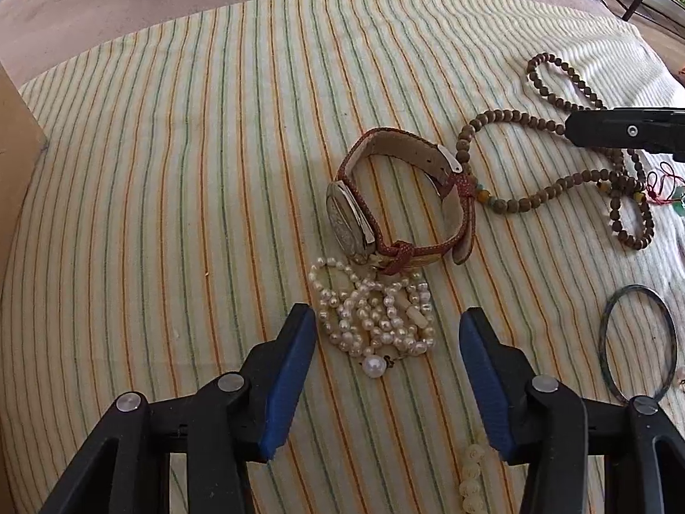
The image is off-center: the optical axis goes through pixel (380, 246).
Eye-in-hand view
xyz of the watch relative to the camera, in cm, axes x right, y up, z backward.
(-0.9, -0.3, -12.5)
